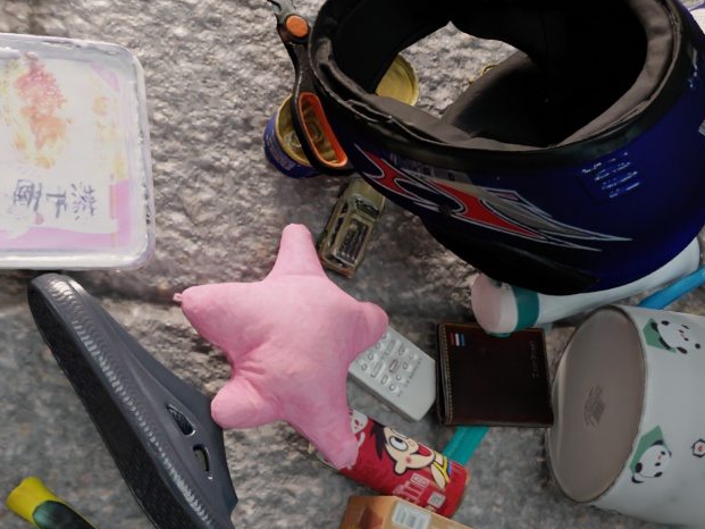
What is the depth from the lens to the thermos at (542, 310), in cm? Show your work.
Opposite edges: (470, 303), (699, 265)
True span across the line of sight ≈ 21.5 cm
Span in pixels = √((699 − 470)² + (303 − 265)²) = 232 px
Focal length ≈ 1040 px
Depth = focal length × true span / span in pixels = 1040 × 21.5 / 232 = 96.4 cm
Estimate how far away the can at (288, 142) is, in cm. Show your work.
Opposite edges: (268, 161), (406, 59)
True span across the line of sight ≈ 15.0 cm
Span in pixels = √((406 − 268)² + (161 − 59)²) = 172 px
Depth = focal length × true span / span in pixels = 1040 × 15.0 / 172 = 90.7 cm
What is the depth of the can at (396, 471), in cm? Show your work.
Opposite edges: (351, 426), (466, 484)
True span across the line of sight ≈ 11.0 cm
Span in pixels = √((466 − 351)² + (484 − 426)²) = 129 px
Depth = focal length × true span / span in pixels = 1040 × 11.0 / 129 = 88.7 cm
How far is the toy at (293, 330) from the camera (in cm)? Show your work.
Opposite edges: (305, 226), (305, 438)
True span across the line of sight ≈ 16.8 cm
Span in pixels = 438 − 226 = 212 px
Depth = focal length × true span / span in pixels = 1040 × 16.8 / 212 = 82.4 cm
